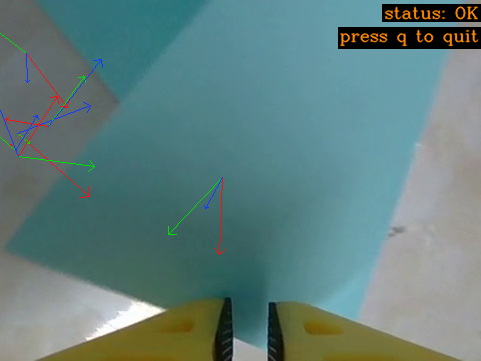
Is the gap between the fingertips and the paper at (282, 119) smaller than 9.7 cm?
Yep
